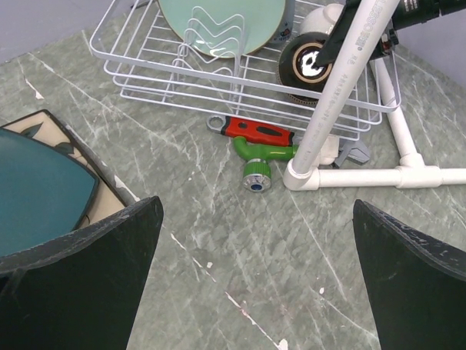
Query: Hey, is the teal square plate @ [20, 188] within 0.9 m of your fingertips right now? True or false?
Result: True
